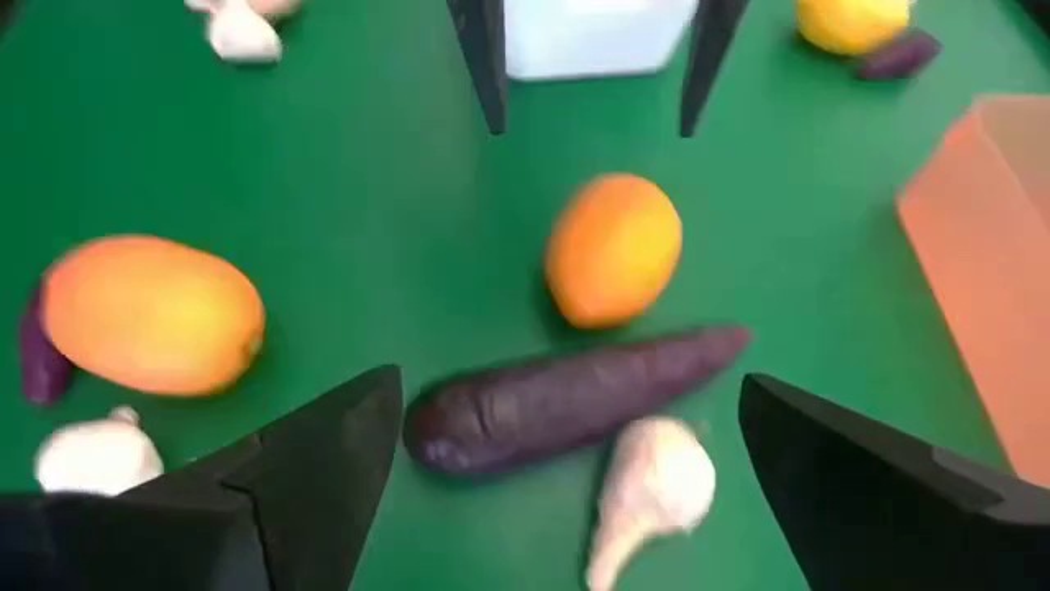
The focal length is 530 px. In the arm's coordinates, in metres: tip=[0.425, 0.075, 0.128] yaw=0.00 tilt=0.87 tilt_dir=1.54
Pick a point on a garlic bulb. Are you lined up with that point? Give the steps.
Garlic bulb: pixel (658, 491)
Where the gripper would land if lowered vertically: (541, 490)
Offset right in the image ~ 0.041 m
Offset up in the image ~ -0.004 m
Image right, in the arm's axes = (cos(yaw), sin(yaw)) = (cos(0.00), sin(0.00)) = (1.000, 0.000)
Image up, in the arm's axes = (-sin(yaw), cos(yaw)) = (0.000, 1.000)
Move = offset right * image right + offset up * image up = 0.041 * (1.000, 0.000) + (-0.004) * (0.000, 1.000) = (0.041, -0.004) m
Goal = tip + move = (0.425, 0.075) + (0.041, -0.004) = (0.466, 0.071) m
Distance to move = sqrt(0.041**2 + (-0.004)**2) = 0.041 m
Lined up (within 0.02 m)? 0.041 >= 0.02, so no
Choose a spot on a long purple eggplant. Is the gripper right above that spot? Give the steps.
Long purple eggplant: pixel (509, 416)
Where the gripper would land if lowered vertically: (541, 490)
Offset right in the image ~ -0.014 m
Offset up in the image ~ 0.020 m
Image right, in the arm's axes = (cos(yaw), sin(yaw)) = (cos(0.00), sin(0.00)) = (1.000, 0.000)
Image up, in the arm's axes = (-sin(yaw), cos(yaw)) = (0.000, 1.000)
Move = offset right * image right + offset up * image up = -0.014 * (1.000, 0.000) + 0.020 * (0.000, 1.000) = (-0.014, 0.020) m
Goal = tip + move = (0.425, 0.075) + (-0.014, 0.020) = (0.411, 0.095) m
Distance to move = sqrt((-0.014)**2 + 0.020**2) = 0.024 m
Lined up (within 0.02 m)? 0.024 >= 0.02, so no
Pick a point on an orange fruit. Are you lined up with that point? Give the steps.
Orange fruit: pixel (614, 247)
Where the gripper would land if lowered vertically: (541, 490)
Offset right in the image ~ 0.029 m
Offset up in the image ~ 0.090 m
Image right, in the arm's axes = (cos(yaw), sin(yaw)) = (cos(0.00), sin(0.00)) = (1.000, 0.000)
Image up, in the arm's axes = (-sin(yaw), cos(yaw)) = (0.000, 1.000)
Move = offset right * image right + offset up * image up = 0.029 * (1.000, 0.000) + 0.090 * (0.000, 1.000) = (0.029, 0.090) m
Goal = tip + move = (0.425, 0.075) + (0.029, 0.090) = (0.454, 0.165) m
Distance to move = sqrt(0.029**2 + 0.090**2) = 0.095 m
Lined up (within 0.02 m)? 0.095 >= 0.02, so no
